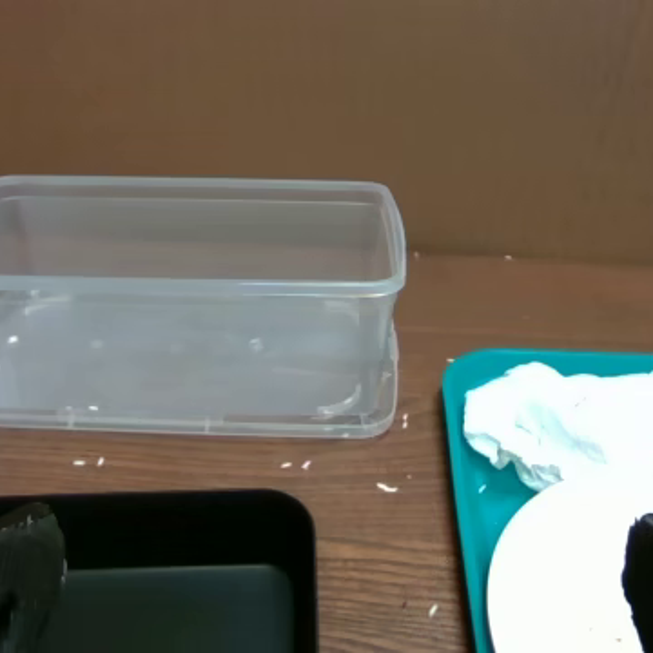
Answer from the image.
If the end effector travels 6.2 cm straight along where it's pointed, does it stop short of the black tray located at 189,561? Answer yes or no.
Yes

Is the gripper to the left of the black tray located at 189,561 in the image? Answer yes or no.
No

